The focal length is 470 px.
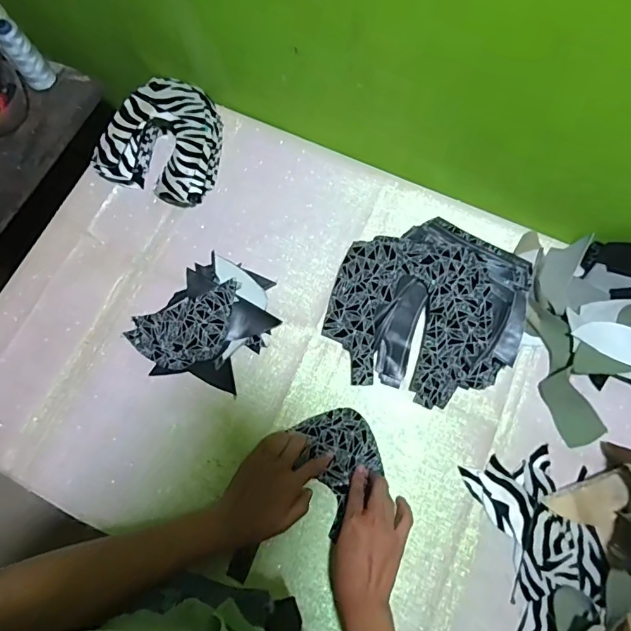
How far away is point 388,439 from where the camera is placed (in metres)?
0.620

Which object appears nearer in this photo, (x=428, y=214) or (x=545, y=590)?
(x=545, y=590)

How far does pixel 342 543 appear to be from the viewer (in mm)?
524

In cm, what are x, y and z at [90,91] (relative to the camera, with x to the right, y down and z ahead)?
(-37.4, -37.4, 75.7)

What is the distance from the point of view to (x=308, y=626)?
0.561m

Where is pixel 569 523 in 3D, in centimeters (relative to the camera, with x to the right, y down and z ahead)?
(30.4, 24.6, 59.4)

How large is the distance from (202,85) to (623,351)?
70.3 centimetres

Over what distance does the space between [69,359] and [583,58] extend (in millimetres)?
694

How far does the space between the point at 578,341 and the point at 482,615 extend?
344 mm

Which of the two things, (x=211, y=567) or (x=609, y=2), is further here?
(x=211, y=567)

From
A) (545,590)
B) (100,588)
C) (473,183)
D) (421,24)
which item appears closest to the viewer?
(100,588)

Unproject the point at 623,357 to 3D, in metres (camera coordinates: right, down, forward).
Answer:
(0.376, 0.049, 0.597)

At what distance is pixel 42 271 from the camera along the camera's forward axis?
26.26 inches

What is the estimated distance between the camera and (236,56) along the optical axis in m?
0.642

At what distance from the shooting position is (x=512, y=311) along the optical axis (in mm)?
607

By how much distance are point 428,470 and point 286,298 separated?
290mm

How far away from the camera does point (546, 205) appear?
2.047 feet

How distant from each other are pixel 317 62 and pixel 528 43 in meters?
0.259

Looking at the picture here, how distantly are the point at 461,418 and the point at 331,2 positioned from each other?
20.30 inches

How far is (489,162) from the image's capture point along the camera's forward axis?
59.9 cm

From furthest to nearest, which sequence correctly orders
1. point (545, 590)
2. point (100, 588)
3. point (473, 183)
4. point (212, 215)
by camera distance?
point (212, 215)
point (473, 183)
point (545, 590)
point (100, 588)

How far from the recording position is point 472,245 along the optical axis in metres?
0.646
